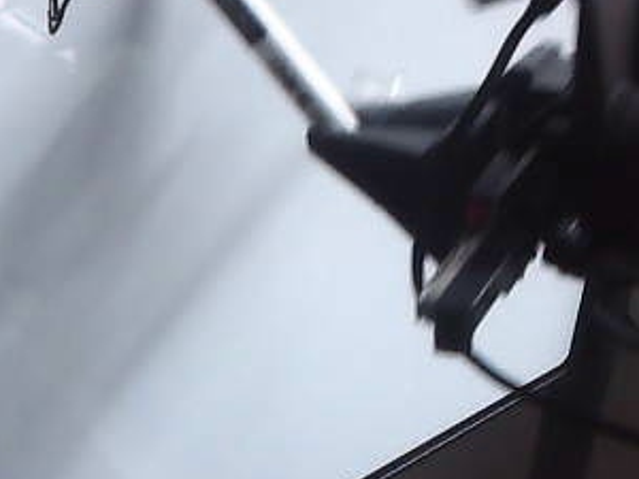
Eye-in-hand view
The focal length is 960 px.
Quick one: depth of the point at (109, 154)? 38.6 cm
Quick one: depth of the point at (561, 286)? 66.8 cm
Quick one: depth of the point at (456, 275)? 27.7 cm
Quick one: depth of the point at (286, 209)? 46.4 cm
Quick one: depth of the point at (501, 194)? 28.9 cm
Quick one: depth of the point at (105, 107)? 37.5 cm
